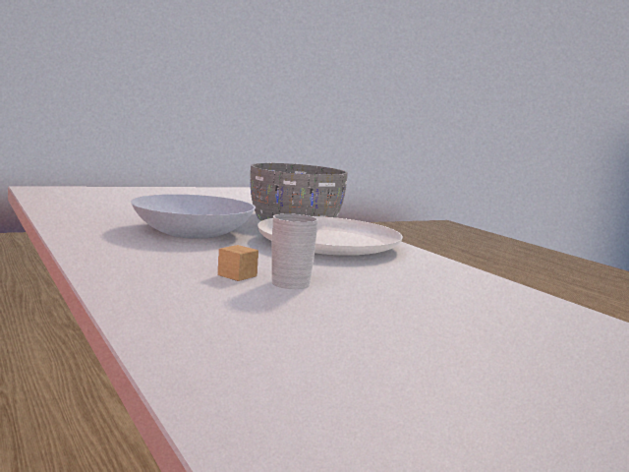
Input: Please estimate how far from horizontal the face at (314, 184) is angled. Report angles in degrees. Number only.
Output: 89
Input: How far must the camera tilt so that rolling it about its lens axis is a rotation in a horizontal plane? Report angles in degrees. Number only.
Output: 78
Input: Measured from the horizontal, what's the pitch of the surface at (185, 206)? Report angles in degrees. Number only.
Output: 50
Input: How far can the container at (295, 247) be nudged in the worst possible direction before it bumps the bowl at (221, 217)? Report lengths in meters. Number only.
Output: 0.17
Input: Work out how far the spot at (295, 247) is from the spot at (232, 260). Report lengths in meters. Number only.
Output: 0.08
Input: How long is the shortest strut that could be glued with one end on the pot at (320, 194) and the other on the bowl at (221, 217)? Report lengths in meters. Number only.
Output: 0.06
